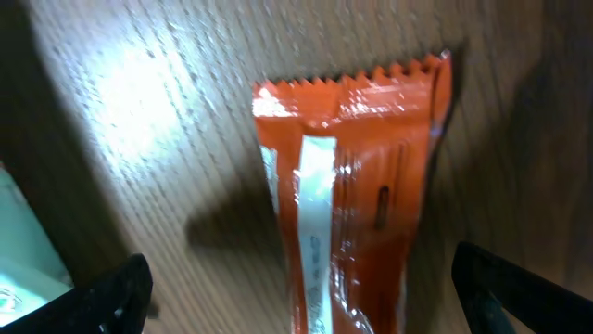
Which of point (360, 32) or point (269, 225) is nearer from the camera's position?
point (360, 32)

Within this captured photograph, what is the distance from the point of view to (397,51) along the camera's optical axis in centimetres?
8.3

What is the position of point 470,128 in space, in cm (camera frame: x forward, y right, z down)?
(8.9, 5.3, -1.1)

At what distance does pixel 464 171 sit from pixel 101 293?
106mm

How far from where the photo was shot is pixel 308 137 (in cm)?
8.2

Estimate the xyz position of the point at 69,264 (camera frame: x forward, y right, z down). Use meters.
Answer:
(0.118, -0.088, 0.039)

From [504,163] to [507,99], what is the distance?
0.020 m

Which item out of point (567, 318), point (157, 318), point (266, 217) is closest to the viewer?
point (567, 318)

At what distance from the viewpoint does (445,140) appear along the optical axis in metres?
0.091

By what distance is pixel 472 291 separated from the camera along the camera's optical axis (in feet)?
0.273

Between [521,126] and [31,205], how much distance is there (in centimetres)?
16.7

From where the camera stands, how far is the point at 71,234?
0.112 m

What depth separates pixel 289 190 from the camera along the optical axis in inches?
3.43

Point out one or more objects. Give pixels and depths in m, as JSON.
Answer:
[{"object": "orange snack packet", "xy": [357, 200], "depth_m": 0.084}]

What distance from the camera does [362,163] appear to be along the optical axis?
0.080 metres

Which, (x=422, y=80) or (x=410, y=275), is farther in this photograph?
(x=410, y=275)

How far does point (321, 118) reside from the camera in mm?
81

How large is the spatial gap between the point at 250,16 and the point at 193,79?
2.5 centimetres
